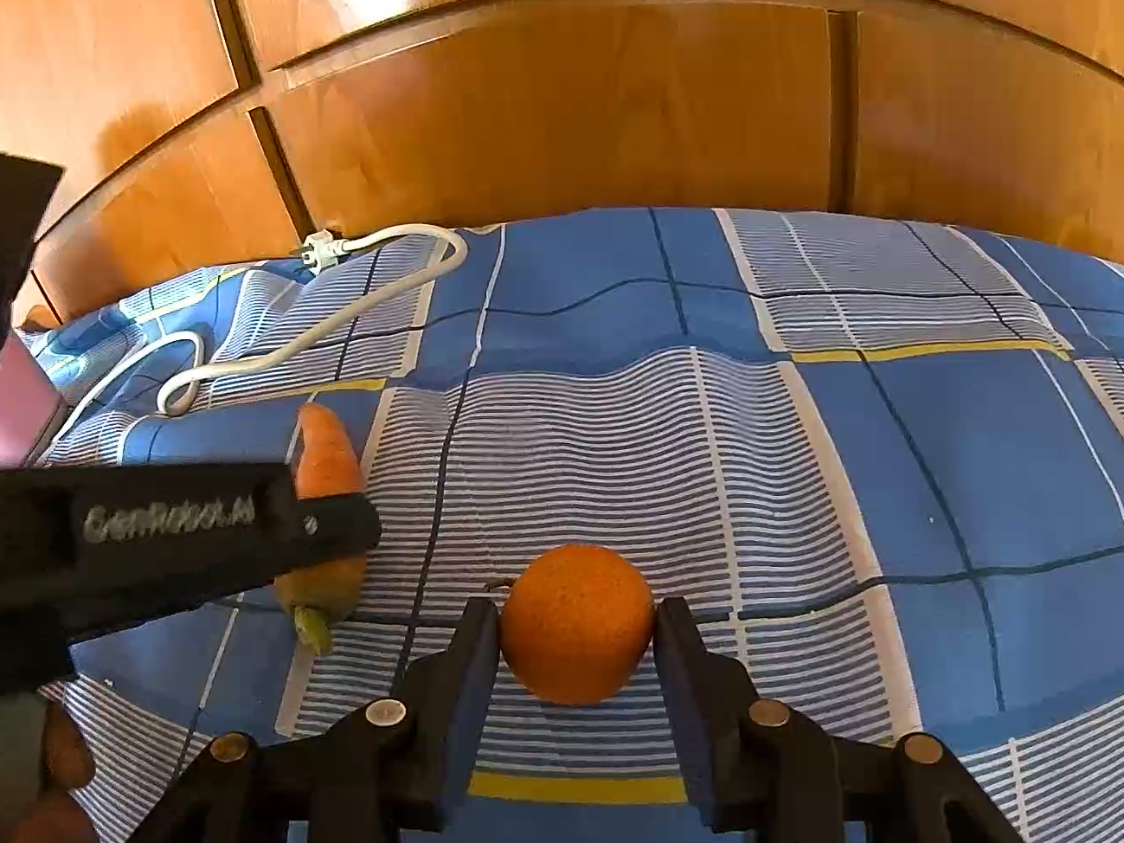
Turn this photo 90° to the right: does the small orange at (579, 613) end up below or above the carrot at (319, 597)?
Below
To start with the leftmost of the two items in the image, which should the arm pick up, the small orange at (579, 613) or the carrot?
The carrot
